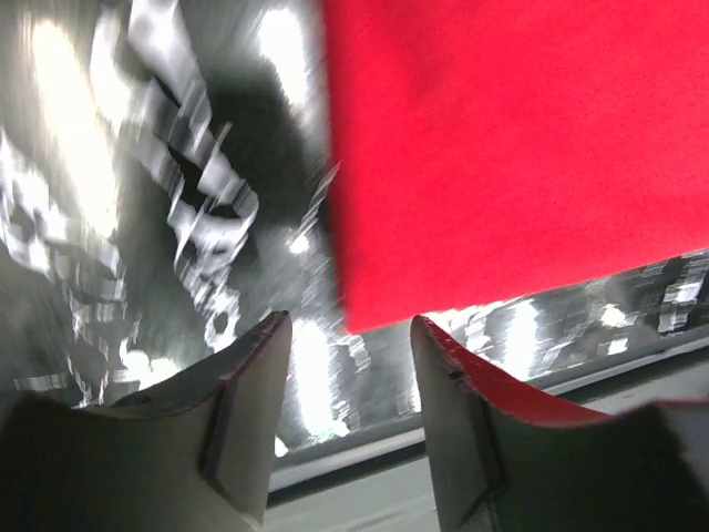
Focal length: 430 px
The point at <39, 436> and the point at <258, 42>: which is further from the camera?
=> The point at <258, 42> lies farther out.
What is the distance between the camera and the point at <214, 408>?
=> The depth is 7.2 centimetres.
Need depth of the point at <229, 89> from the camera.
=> Roughly 13.3 centimetres from the viewpoint.
